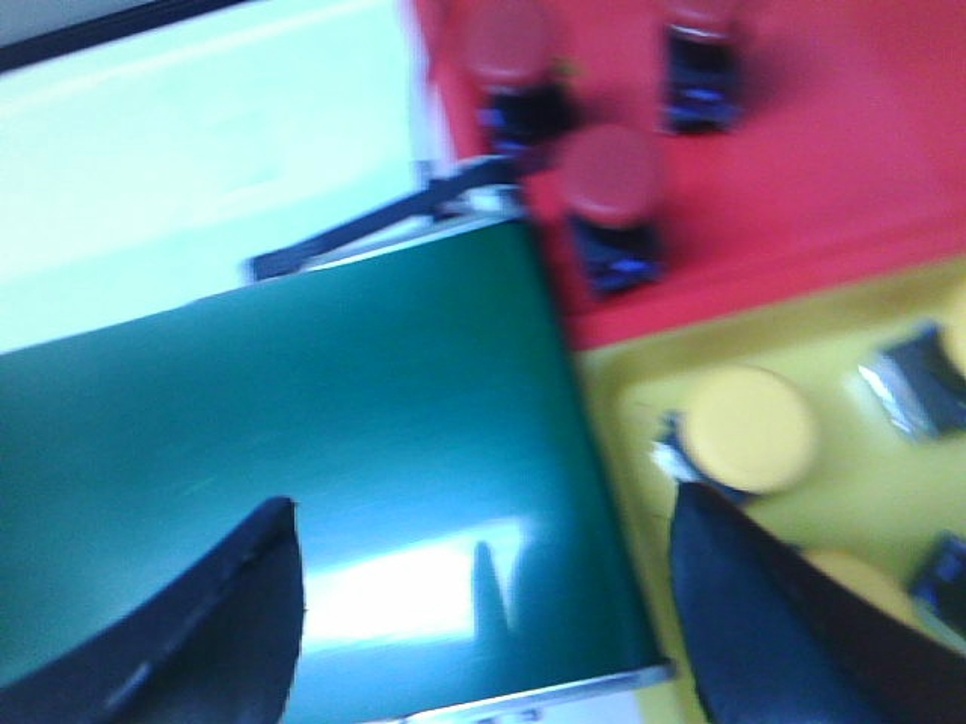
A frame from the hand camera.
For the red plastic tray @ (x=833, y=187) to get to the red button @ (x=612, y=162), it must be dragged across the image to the left.
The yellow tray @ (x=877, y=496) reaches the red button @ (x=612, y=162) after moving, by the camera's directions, 0.11 m left, 0.12 m up and 0.03 m back.
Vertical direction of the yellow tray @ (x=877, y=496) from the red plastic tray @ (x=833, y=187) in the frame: down
